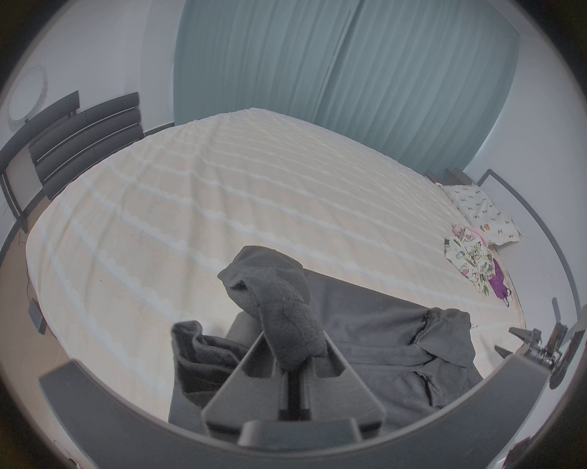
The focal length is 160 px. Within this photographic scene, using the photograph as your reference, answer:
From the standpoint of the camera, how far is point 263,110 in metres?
0.950

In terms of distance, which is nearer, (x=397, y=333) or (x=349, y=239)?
(x=397, y=333)

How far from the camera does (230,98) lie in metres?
1.235

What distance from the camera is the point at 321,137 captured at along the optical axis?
757 millimetres

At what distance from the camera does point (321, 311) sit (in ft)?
0.540

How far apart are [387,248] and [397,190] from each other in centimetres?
39.6

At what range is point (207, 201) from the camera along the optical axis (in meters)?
0.253

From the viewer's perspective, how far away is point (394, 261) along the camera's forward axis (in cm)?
28.5

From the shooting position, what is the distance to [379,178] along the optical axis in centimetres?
57.9

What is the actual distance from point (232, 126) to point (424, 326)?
2.738 feet

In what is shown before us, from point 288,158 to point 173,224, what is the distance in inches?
14.46

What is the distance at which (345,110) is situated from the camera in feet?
3.679

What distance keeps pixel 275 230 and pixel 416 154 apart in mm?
1739

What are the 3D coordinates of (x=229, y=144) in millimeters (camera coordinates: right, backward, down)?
(-197, -432, -281)

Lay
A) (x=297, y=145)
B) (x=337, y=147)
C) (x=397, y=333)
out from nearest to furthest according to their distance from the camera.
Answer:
(x=397, y=333), (x=297, y=145), (x=337, y=147)

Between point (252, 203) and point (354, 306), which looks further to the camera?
point (252, 203)

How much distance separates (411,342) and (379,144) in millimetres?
1606

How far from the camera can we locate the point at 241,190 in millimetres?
297

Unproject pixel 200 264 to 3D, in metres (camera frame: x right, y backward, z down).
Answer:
(-0.119, -0.184, 0.039)

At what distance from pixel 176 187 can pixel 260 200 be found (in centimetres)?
16.9

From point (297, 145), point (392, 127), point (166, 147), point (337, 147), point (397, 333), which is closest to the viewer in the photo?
point (397, 333)

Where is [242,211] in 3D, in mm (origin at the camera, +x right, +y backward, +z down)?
(-87, -263, -40)

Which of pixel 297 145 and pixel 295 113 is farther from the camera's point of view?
pixel 295 113
